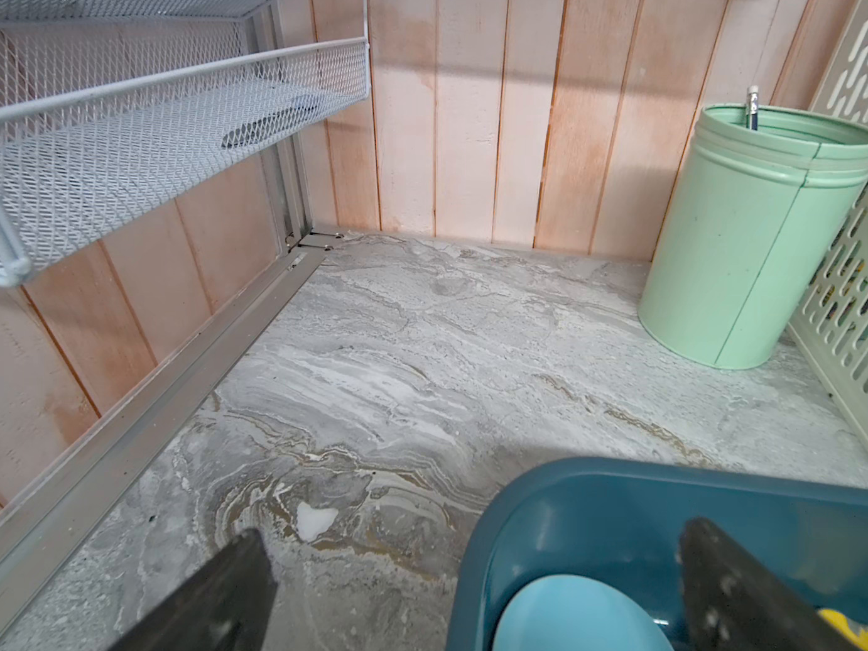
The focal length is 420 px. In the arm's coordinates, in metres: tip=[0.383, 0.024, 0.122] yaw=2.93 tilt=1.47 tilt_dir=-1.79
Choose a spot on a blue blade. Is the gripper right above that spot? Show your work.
Blue blade: at (576, 625)
Spot straight below the gripper: (470, 621)
Gap right in the picture ≈ 0.040 m
Gap up in the picture ≈ 0.017 m
Picture right, in the arm's axes = (cos(yaw), sin(yaw)) = (cos(2.93), sin(2.93)) = (-0.978, 0.210)
Picture up, in the arm's axes = (-sin(yaw), cos(yaw)) = (-0.210, -0.978)
Move = gap right × picture right + gap up × picture up = 0.040 × (-0.978, 0.210) + 0.017 × (-0.210, -0.978) = (-0.043, -0.008) m
Target = tip + move = (0.383, 0.024) + (-0.043, -0.008) = (0.340, 0.016) m
Distance to move = √((-0.043)² + (-0.008)²) = 0.044 m
Lined up (within 0.02 m)? 0.044 ≥ 0.02, so no
